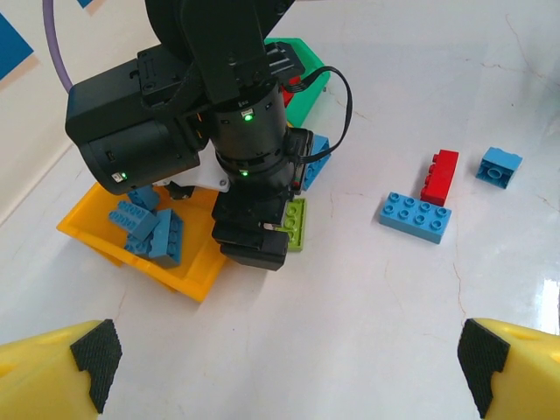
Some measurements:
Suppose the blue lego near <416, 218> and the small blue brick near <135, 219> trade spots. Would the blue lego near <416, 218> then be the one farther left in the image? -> Yes
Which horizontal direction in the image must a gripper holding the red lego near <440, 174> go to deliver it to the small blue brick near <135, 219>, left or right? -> Left
